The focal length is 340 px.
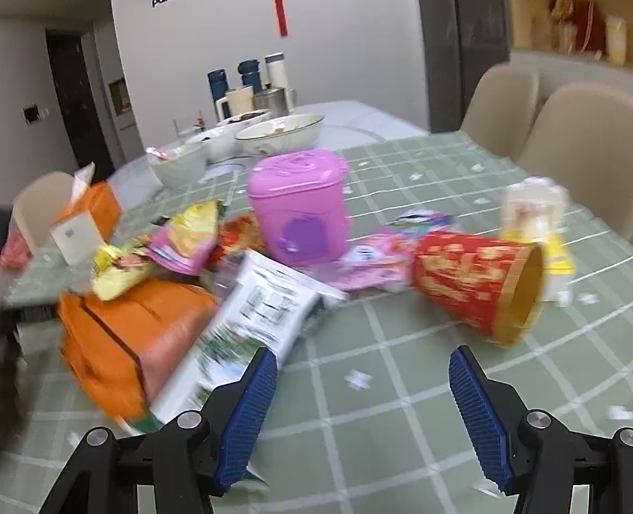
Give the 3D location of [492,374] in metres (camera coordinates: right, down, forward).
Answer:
(0.109, 0.075, 0.182)

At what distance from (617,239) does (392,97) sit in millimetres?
1920

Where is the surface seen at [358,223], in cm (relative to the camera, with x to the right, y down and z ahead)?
(4.5, -3.6, 36.4)

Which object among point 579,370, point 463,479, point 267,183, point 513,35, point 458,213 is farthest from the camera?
point 513,35

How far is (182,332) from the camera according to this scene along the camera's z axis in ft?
0.699

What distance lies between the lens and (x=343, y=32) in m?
1.655

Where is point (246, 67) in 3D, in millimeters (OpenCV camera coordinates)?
(-249, -620, 972)

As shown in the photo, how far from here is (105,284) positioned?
240 mm

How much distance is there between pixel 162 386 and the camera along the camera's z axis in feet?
0.616

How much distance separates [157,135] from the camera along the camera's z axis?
5.976ft

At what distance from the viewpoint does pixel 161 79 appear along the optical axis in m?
1.645

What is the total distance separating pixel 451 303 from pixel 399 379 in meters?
0.059

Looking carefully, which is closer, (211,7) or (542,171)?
(542,171)

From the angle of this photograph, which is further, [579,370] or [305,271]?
[305,271]

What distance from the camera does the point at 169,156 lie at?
63.4cm

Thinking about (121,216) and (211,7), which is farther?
(211,7)

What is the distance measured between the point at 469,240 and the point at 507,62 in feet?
4.477

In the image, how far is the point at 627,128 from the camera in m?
0.482

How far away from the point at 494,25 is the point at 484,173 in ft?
3.925

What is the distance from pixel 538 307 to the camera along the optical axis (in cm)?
19.8

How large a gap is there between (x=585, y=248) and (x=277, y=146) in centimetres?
49.5

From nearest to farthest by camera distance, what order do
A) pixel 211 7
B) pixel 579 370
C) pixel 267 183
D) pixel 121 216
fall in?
pixel 579 370 < pixel 267 183 < pixel 121 216 < pixel 211 7

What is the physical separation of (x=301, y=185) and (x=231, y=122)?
0.700 meters
